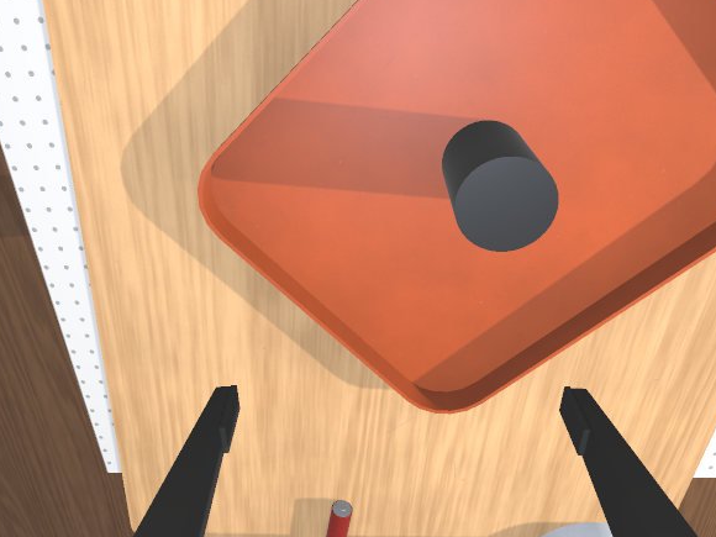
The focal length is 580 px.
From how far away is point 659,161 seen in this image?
0.278 m

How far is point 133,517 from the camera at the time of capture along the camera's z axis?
41.9cm

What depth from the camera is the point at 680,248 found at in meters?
0.297

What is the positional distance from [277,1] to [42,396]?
1.485m

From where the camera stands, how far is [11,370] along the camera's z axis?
1418mm

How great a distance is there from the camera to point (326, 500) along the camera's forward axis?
40.2 centimetres

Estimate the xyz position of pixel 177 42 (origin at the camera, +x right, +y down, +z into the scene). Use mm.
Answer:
(-83, -103, 263)

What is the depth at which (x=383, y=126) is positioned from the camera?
275mm

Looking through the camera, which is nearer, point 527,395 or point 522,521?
point 527,395

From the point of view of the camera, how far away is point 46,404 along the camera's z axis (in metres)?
1.465

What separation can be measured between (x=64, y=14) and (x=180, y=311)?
161 millimetres

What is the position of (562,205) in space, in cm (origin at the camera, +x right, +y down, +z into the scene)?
(10.2, -3.1, 29.1)

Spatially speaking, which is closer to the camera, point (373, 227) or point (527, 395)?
point (373, 227)

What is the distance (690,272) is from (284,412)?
0.245 m

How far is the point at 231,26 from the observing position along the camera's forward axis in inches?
10.21

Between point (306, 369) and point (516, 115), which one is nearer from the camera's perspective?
point (516, 115)

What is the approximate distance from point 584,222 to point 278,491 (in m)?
0.266

